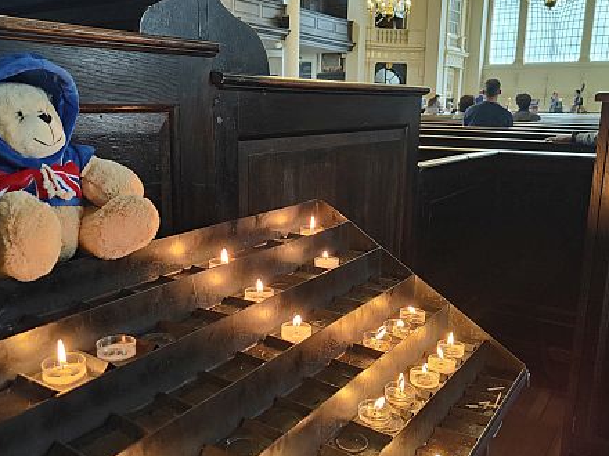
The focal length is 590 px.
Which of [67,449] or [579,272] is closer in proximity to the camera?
[67,449]

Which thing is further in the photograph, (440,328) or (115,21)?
(115,21)

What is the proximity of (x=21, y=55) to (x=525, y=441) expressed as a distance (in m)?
2.36

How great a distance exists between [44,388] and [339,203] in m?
1.45

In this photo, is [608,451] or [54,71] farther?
[608,451]

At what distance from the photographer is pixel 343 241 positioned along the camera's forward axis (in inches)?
54.2

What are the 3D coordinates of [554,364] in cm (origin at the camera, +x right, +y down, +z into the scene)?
(127, 69, 304)

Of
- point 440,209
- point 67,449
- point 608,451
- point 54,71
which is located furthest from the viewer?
point 440,209

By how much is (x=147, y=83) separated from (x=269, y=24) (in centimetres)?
1074

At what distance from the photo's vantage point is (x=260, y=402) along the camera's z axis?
870 millimetres

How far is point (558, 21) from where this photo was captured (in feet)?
62.4

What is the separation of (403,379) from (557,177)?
2.27m

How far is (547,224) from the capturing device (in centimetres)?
306

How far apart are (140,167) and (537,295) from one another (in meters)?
2.48

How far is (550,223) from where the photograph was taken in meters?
3.05

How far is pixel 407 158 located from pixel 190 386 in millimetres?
1746

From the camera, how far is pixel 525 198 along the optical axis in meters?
3.11

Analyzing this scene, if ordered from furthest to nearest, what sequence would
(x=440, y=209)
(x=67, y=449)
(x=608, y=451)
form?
(x=440, y=209)
(x=608, y=451)
(x=67, y=449)

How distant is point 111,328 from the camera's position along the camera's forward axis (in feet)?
2.87

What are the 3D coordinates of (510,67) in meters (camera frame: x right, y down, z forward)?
(6.76, -5.32, 19.70)

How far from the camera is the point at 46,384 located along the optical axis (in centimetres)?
71

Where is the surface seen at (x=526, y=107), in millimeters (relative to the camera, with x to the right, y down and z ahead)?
(3221, -1760, 8692)

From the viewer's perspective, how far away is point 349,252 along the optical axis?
4.48 ft
